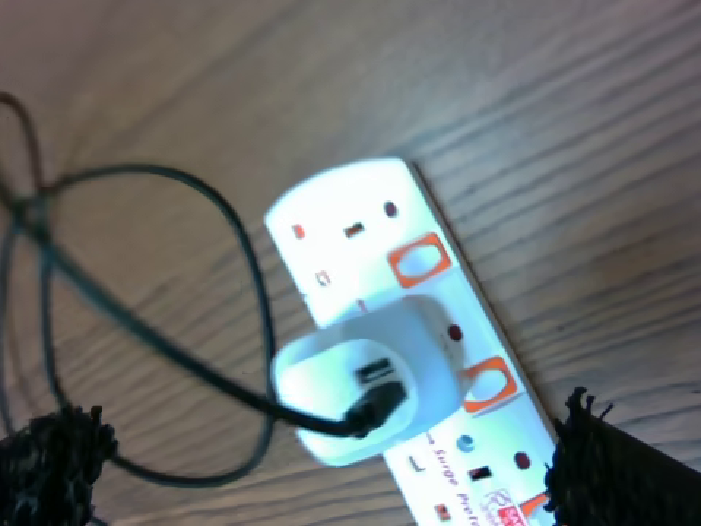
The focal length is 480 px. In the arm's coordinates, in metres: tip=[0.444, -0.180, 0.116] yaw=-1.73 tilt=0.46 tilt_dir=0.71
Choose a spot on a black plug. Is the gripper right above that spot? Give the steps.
Black plug: pixel (370, 411)
Going straight down, the gripper lands at: (406, 340)
Offset right in the image ≈ -0.005 m
Offset up in the image ≈ -0.017 m
Image right, in the arm's axes = (cos(yaw), sin(yaw)) = (cos(-1.73), sin(-1.73)) = (-0.159, -0.987)
Image up, in the arm's axes = (-sin(yaw), cos(yaw)) = (0.987, -0.159)
Move = offset right × image right + offset up × image up = -0.005 × (-0.159, -0.987) + (-0.017) × (0.987, -0.159) = (-0.016, 0.008) m
Goal = tip + move = (0.444, -0.180) + (-0.016, 0.008) = (0.428, -0.172) m
Distance to move = √((-0.016)² + 0.008²) = 0.018 m
Lined up (within 0.02 m)? 0.018 < 0.02, so yes
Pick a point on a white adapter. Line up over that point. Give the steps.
White adapter: pixel (386, 348)
Going straight down, the gripper lands at: (406, 340)
Offset right in the image ≈ -0.007 m
Offset up in the image ≈ -0.003 m
Image right, in the arm's axes = (cos(yaw), sin(yaw)) = (cos(-1.73), sin(-1.73)) = (-0.159, -0.987)
Image up, in the arm's axes = (-sin(yaw), cos(yaw)) = (0.987, -0.159)
Move = offset right × image right + offset up × image up = -0.007 × (-0.159, -0.987) + (-0.003) × (0.987, -0.159) = (-0.002, 0.007) m
Goal = tip + move = (0.444, -0.180) + (-0.002, 0.007) = (0.442, -0.173) m
Distance to move = √((-0.002)² + 0.007²) = 0.007 m
Lined up before moving (within 0.02 m)? 0.007 < 0.02, so yes
